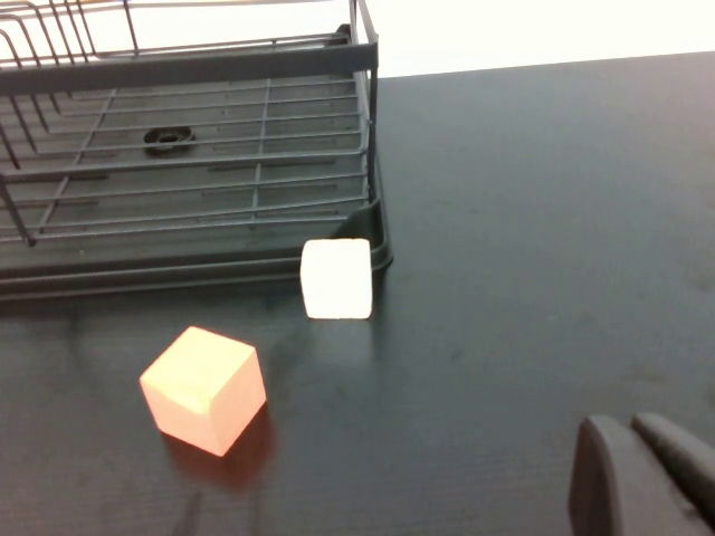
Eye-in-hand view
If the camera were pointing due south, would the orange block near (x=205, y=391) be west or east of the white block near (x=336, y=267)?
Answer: east
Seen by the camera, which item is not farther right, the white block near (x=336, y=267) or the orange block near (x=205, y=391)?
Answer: the orange block
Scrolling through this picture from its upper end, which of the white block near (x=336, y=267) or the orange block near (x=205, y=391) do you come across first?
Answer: the white block
